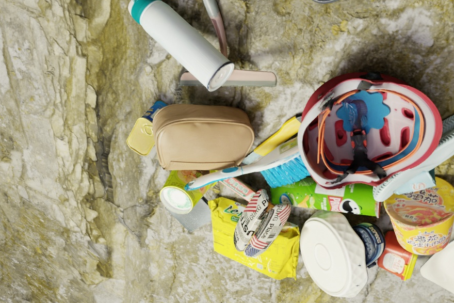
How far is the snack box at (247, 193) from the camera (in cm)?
108.0
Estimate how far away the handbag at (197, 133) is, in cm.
98.1
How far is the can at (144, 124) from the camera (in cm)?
104.3
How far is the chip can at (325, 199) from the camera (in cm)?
101.8
